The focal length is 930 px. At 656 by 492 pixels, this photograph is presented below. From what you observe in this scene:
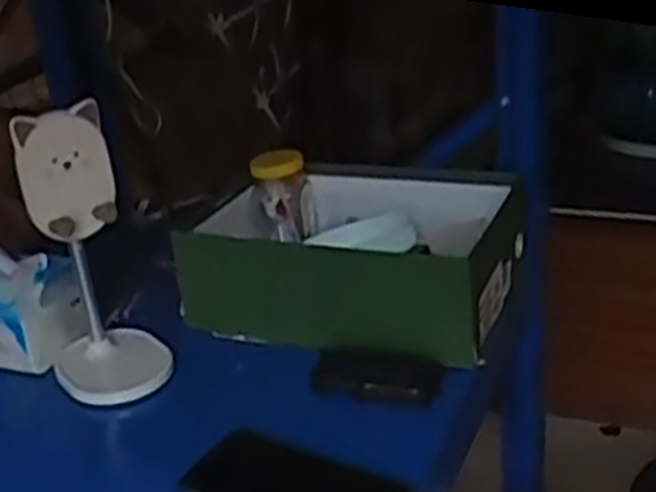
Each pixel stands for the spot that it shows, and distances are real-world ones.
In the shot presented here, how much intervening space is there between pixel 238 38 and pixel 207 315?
1.122 m

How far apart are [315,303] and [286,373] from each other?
0.236ft

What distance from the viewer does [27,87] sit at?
1.330m

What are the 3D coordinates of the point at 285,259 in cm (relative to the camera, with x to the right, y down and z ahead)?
(-3.7, 1.2, 81.9)

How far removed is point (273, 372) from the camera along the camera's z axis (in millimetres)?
852

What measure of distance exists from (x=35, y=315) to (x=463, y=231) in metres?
0.475

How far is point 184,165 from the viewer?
1557 millimetres

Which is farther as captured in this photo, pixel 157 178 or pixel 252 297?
pixel 157 178

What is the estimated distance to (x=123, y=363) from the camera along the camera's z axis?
887 mm

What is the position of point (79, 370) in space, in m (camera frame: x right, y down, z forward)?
(-0.235, 0.118, 0.882)

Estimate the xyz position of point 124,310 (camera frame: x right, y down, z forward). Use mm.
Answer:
(-211, 67, 969)

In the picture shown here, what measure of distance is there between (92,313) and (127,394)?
0.299ft

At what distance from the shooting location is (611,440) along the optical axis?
5.626 ft

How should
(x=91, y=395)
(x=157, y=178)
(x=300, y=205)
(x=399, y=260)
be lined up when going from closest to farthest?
1. (x=399, y=260)
2. (x=91, y=395)
3. (x=300, y=205)
4. (x=157, y=178)

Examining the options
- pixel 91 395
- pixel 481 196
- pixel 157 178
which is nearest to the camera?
pixel 91 395

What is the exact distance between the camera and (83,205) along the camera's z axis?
0.821m

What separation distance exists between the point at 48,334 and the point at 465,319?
0.401 m

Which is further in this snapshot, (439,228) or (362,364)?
(439,228)

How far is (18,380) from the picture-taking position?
2.917 feet

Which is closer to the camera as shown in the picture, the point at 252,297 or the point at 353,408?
the point at 353,408

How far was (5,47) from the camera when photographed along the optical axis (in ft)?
4.806

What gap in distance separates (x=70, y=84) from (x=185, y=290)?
551mm

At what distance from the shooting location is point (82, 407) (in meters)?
0.853
